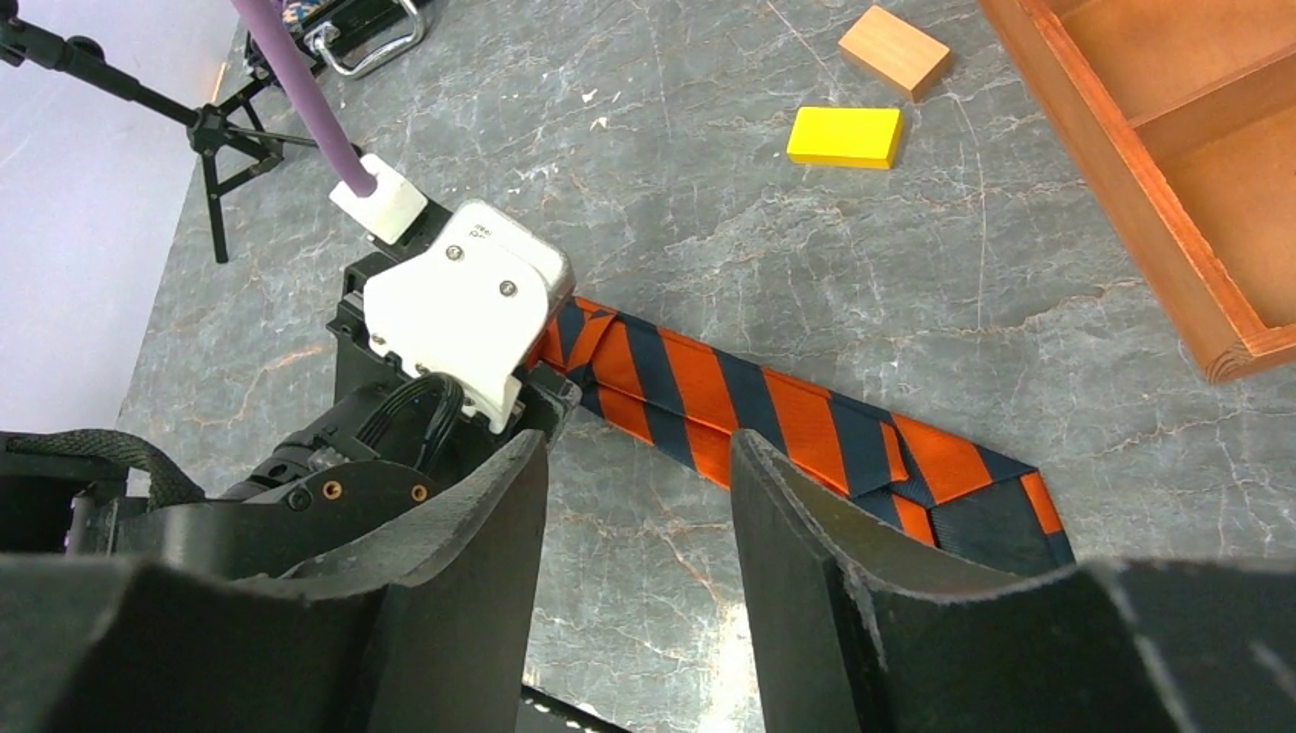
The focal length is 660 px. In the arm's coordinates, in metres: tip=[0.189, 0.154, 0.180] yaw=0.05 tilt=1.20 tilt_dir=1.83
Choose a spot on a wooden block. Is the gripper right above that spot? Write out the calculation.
Wooden block: at (884, 45)
Where the gripper would land: (830, 492)
Error right in the image: about 0.046 m
Error up in the image: about 0.208 m
Image right, in the arm's axes = (cos(yaw), sin(yaw)) = (cos(0.05), sin(0.05)) = (0.999, 0.050)
Image up, in the arm's axes = (-sin(yaw), cos(yaw)) = (-0.050, 0.999)
Move = error right * image right + error up * image up = 0.046 * (0.999, 0.050) + 0.208 * (-0.050, 0.999) = (0.036, 0.210) m
New position = tip + move = (0.189, 0.154) + (0.036, 0.210) = (0.225, 0.364) m
Distance to move = sqrt(0.036^2 + 0.210^2) = 0.213 m
Lined up (within 0.02 m)? 0.213 >= 0.02, so no
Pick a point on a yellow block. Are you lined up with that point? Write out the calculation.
Yellow block: at (848, 138)
Where the gripper would land: (830, 492)
Error right in the image: about 0.025 m
Error up in the image: about 0.165 m
Image right, in the arm's axes = (cos(yaw), sin(yaw)) = (cos(0.05), sin(0.05)) = (0.999, 0.050)
Image up, in the arm's axes = (-sin(yaw), cos(yaw)) = (-0.050, 0.999)
Move = error right * image right + error up * image up = 0.025 * (0.999, 0.050) + 0.165 * (-0.050, 0.999) = (0.017, 0.166) m
New position = tip + move = (0.189, 0.154) + (0.017, 0.166) = (0.206, 0.320) m
Distance to move = sqrt(0.017^2 + 0.166^2) = 0.167 m
Lined up (within 0.02 m)? 0.167 >= 0.02, so no
